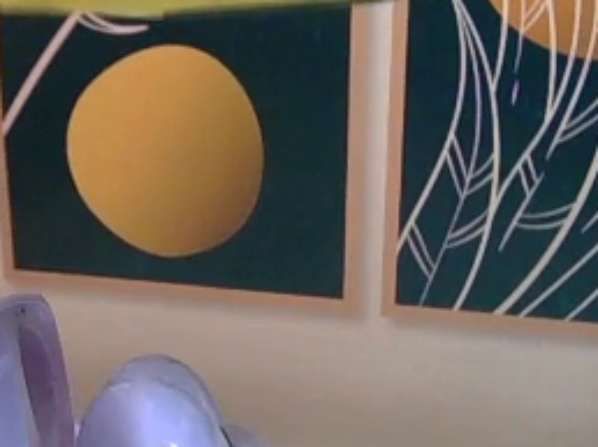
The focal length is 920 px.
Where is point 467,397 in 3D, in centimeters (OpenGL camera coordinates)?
(13.3, -14.1, -76.1)

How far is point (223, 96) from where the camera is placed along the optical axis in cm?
74.8

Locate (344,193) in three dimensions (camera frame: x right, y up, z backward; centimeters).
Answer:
(3.4, 2.4, -74.6)

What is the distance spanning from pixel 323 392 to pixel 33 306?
0.717m

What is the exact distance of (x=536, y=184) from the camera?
71.2cm

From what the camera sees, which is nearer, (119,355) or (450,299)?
(450,299)

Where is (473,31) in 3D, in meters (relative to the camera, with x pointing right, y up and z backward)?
(0.124, 0.139, -0.695)

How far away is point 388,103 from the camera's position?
72.1 cm

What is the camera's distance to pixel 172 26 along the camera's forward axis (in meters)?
0.743

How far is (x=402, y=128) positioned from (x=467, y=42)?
3.06 inches

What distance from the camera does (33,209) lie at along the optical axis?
812 millimetres

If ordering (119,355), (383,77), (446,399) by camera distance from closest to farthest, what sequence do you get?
(383,77)
(446,399)
(119,355)

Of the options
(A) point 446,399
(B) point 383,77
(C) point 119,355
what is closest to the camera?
(B) point 383,77

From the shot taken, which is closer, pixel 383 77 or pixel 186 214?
pixel 383 77

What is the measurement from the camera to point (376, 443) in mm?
786

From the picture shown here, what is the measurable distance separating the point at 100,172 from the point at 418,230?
0.897 feet

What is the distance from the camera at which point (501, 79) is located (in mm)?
699

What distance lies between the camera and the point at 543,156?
0.706 meters

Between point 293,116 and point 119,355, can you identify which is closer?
point 293,116

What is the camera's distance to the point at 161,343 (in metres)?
0.813

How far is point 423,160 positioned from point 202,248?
198 mm

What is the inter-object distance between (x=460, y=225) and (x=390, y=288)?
75 millimetres

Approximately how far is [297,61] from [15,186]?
0.283 m
